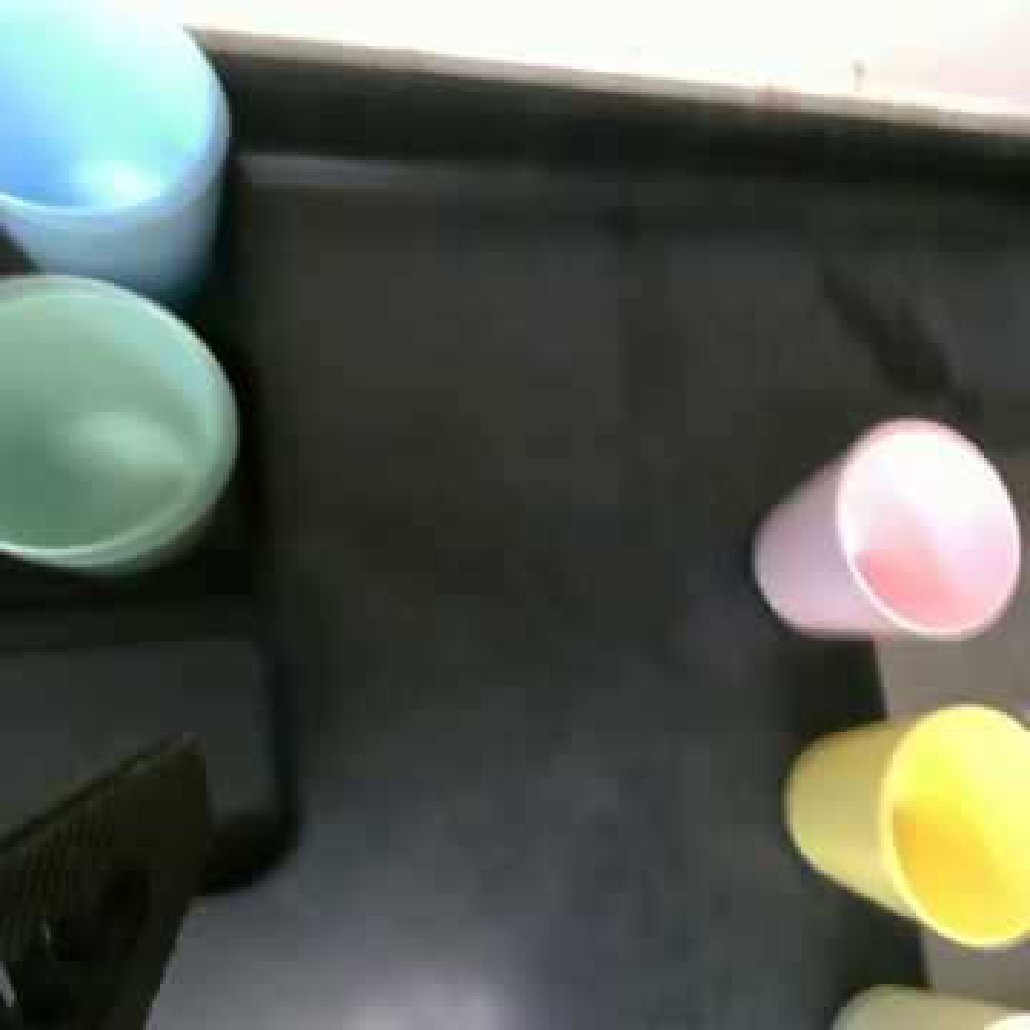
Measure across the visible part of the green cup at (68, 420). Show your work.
Real span ≈ 7.9 cm
Opposite edges: (68, 276), (68, 567)
Apparent span = 567 - 276 = 291 px
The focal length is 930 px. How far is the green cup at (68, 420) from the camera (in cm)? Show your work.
Distance from the camera = focal length · real span / apparent span = 930 · 7.9 / 291 = 25.2 cm
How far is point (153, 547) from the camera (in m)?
0.26
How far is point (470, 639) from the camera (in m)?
0.35
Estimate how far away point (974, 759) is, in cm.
33.6
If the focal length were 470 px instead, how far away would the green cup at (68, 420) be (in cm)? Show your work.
Distance from the camera = focal length · real span / apparent span = 470 · 7.9 / 291 = 12.8 cm
